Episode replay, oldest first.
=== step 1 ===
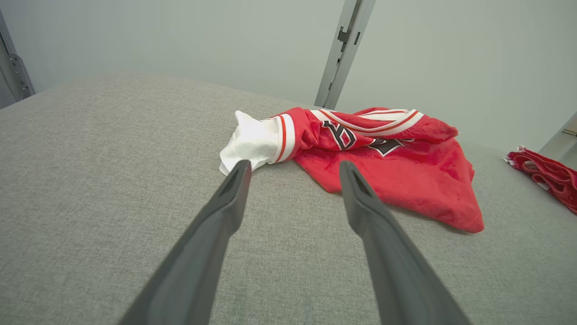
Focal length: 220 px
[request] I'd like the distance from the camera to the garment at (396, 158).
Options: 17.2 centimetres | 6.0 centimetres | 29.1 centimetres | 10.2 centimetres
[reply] 29.1 centimetres
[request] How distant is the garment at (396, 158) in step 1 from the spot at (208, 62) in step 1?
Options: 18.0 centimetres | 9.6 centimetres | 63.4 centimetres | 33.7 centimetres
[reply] 63.4 centimetres
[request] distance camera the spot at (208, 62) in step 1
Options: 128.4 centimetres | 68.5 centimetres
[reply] 68.5 centimetres
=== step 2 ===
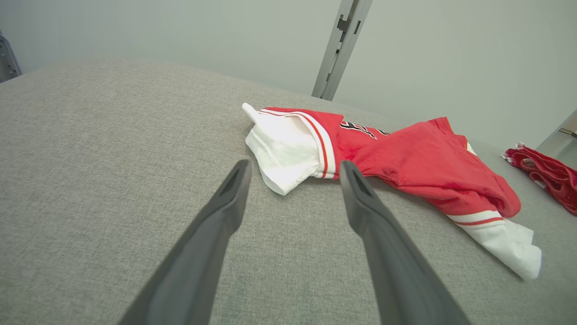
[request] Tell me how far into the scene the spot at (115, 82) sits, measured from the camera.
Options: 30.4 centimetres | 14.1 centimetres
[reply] 30.4 centimetres
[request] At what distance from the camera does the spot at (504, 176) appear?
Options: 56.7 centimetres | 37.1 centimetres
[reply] 37.1 centimetres
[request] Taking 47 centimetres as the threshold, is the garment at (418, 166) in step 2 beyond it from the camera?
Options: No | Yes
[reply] No
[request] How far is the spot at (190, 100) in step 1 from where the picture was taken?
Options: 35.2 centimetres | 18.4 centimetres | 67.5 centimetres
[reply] 35.2 centimetres
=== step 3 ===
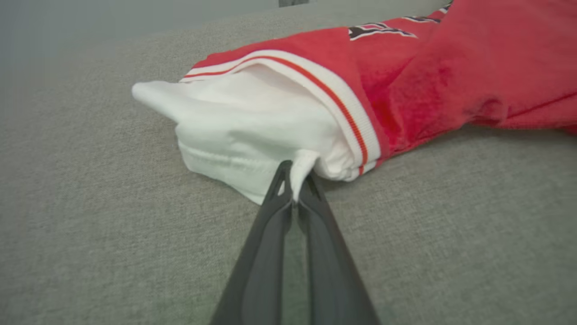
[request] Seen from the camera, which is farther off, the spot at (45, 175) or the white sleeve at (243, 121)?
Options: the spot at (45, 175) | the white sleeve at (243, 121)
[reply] the spot at (45, 175)
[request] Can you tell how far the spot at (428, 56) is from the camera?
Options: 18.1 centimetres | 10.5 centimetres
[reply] 10.5 centimetres
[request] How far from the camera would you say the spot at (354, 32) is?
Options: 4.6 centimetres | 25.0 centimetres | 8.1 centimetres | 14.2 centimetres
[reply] 14.2 centimetres
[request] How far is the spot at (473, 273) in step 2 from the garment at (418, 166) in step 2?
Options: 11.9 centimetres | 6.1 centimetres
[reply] 11.9 centimetres
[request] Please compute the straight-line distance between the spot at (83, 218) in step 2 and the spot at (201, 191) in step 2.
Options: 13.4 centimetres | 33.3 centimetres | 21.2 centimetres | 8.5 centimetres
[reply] 8.5 centimetres
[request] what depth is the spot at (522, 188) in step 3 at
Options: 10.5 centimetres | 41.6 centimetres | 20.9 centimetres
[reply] 10.5 centimetres
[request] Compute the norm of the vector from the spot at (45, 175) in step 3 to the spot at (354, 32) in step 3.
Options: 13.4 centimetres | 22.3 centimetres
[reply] 22.3 centimetres
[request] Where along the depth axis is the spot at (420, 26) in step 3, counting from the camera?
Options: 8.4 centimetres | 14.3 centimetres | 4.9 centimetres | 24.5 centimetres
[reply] 14.3 centimetres
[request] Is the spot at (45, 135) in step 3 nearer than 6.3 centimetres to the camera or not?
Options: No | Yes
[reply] No
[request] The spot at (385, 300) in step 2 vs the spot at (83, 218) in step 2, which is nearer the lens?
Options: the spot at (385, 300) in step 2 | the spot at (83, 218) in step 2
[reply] the spot at (385, 300) in step 2
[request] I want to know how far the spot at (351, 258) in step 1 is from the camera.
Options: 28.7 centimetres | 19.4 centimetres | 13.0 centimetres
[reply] 19.4 centimetres
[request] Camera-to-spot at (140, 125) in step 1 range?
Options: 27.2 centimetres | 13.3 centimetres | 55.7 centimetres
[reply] 27.2 centimetres
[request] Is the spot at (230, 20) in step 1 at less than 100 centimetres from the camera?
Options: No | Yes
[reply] Yes
